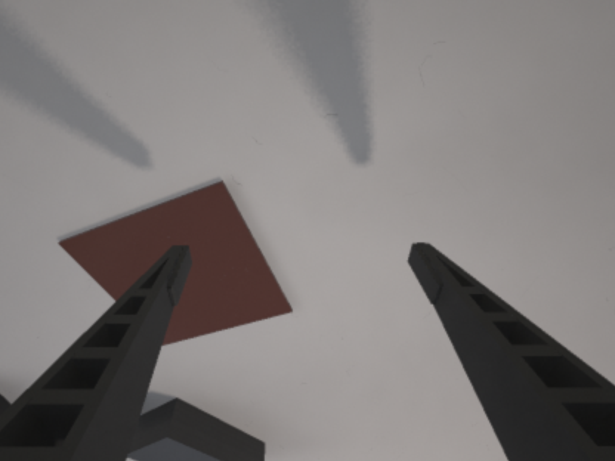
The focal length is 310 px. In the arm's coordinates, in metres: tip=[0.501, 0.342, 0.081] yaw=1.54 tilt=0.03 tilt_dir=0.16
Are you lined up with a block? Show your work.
Block: at (197, 446)
Where the gripper would land: (294, 205)
Offset right in the image ≈ -0.070 m
Offset up in the image ≈ -0.195 m
Image right, in the arm's axes = (cos(yaw), sin(yaw)) = (cos(1.54), sin(1.54)) = (0.031, 1.000)
Image up, in the arm's axes = (-sin(yaw), cos(yaw)) = (-1.000, 0.031)
Move = offset right · image right + offset up · image up = -0.070 · (0.031, 1.000) + (-0.195) · (-1.000, 0.031) = (0.193, -0.076) m
Target = tip + move = (0.501, 0.342) + (0.193, -0.076) = (0.694, 0.266) m
Distance to move = √(0.193² + (-0.076)²) = 0.207 m
Lined up (within 0.02 m)? 0.207 ≥ 0.02, so no
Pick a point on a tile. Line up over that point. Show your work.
Tile: at (219, 256)
Where the gripper would land: (294, 205)
Offset right in the image ≈ -0.038 m
Offset up in the image ≈ -0.028 m
Image right, in the arm's axes = (cos(yaw), sin(yaw)) = (cos(1.54), sin(1.54)) = (0.031, 1.000)
Image up, in the arm's axes = (-sin(yaw), cos(yaw)) = (-1.000, 0.031)
Move = offset right · image right + offset up · image up = -0.038 · (0.031, 1.000) + (-0.028) · (-1.000, 0.031) = (0.027, -0.039) m
Target = tip + move = (0.501, 0.342) + (0.027, -0.039) = (0.528, 0.303) m
Distance to move = √(0.027² + (-0.039)²) = 0.047 m
Lined up already (within 0.02 m)? 0.047 ≥ 0.02, so no
